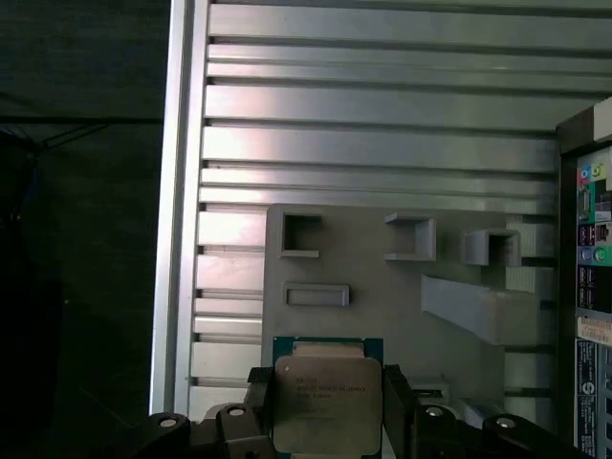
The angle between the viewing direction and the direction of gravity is 4°.
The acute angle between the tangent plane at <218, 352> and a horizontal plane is 0°.
